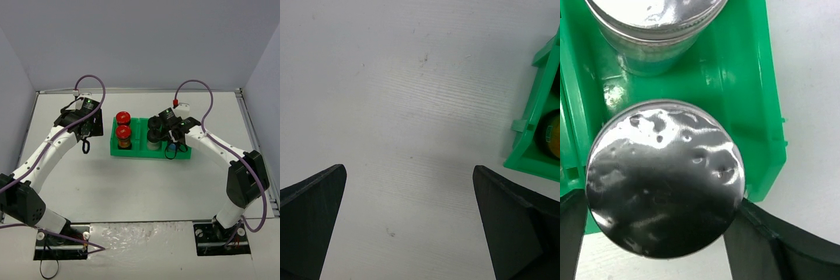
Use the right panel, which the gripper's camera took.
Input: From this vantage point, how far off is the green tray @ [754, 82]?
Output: Looks like 7.7 inches.
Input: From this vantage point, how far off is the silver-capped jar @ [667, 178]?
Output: Looks like 4.2 inches.
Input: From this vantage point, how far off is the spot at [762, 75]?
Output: Looks like 7.3 inches.
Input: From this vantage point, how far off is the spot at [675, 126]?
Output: Looks like 4.2 inches.
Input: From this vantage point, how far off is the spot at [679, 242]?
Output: Looks like 4.4 inches.
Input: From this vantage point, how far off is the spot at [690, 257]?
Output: Looks like 10.7 inches.
